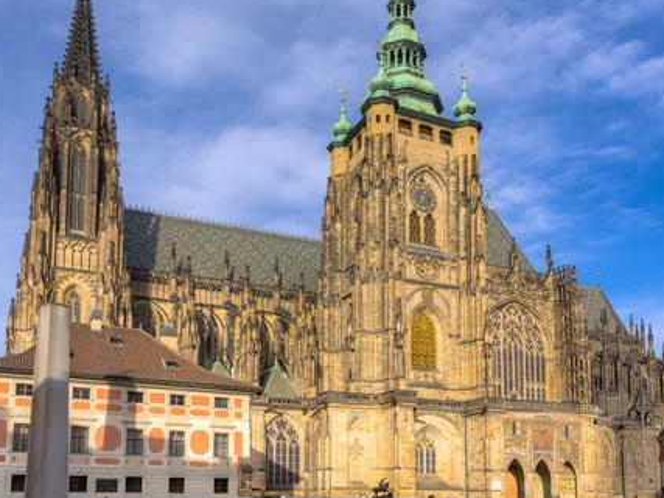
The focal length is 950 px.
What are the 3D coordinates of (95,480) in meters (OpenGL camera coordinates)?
(-11.87, -11.59, -48.16)

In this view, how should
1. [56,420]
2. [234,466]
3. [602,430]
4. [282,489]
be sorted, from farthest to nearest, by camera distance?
[602,430] > [282,489] > [234,466] > [56,420]

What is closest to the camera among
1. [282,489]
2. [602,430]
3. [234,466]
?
[234,466]

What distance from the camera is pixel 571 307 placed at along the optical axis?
245 feet

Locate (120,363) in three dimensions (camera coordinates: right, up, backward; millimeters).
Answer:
(-11339, -6126, -51315)

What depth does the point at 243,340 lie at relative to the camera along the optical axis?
7032 cm

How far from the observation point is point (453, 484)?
66.9 metres

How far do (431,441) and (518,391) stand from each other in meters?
9.26

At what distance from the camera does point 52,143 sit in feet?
224

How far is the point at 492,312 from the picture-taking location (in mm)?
72838

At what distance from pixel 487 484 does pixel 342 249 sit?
20.3 m

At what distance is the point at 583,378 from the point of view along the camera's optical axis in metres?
73.2

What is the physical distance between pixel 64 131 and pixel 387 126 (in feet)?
78.0

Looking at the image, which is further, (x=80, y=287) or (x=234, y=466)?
(x=80, y=287)

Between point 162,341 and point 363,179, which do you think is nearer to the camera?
point 162,341

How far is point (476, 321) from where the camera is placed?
70.8m

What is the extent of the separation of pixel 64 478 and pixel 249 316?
35.6 meters

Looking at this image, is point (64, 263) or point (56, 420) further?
point (64, 263)

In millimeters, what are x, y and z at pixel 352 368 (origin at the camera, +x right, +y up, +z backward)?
(1413, -8299, -66784)

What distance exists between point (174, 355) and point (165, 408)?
4433 millimetres

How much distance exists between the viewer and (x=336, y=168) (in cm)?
7765

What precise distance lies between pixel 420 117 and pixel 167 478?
36.5 metres

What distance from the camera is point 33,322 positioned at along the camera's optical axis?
6152 centimetres
